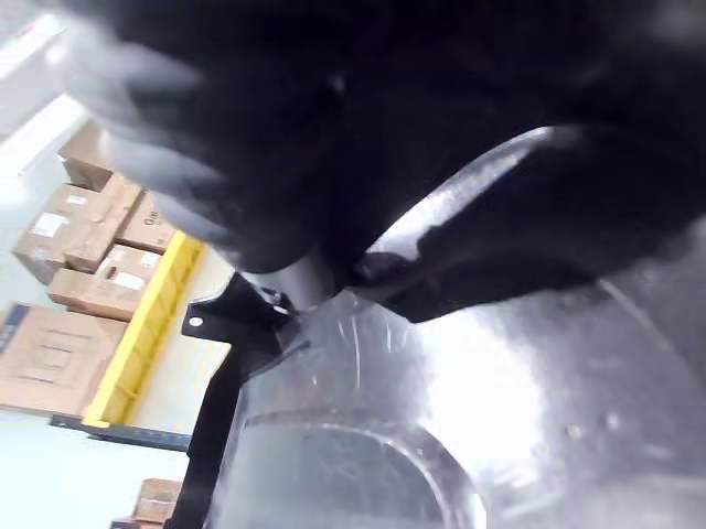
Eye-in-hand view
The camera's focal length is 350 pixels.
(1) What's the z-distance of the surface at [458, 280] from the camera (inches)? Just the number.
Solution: 4.1
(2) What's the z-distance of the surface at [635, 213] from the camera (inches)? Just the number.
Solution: 3.2
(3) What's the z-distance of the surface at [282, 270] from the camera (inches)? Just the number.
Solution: 4.3
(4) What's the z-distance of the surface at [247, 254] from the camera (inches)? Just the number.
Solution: 3.7
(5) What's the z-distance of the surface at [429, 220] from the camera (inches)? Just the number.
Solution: 4.4
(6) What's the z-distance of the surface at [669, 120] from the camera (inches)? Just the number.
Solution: 2.9
